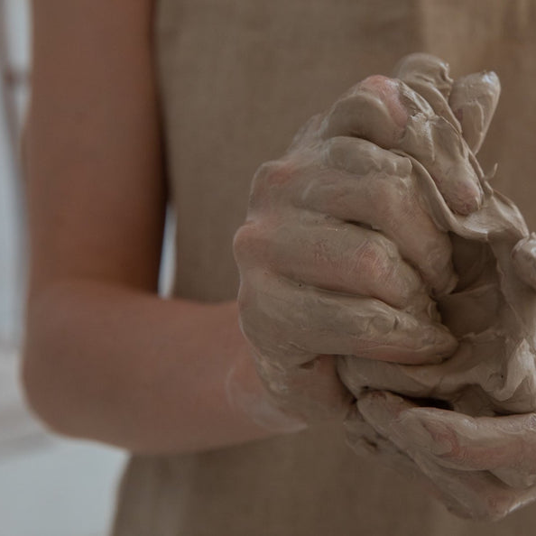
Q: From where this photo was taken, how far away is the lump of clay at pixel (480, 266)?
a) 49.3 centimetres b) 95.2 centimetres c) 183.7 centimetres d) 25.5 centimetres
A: a
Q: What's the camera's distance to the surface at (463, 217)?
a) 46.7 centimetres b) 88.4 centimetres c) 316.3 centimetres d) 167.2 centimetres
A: a
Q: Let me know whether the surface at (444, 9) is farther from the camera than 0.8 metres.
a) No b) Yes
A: a
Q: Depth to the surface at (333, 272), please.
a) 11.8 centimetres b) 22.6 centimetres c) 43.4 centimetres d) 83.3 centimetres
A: c
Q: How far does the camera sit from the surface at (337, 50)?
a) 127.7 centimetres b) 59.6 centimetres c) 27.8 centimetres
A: b
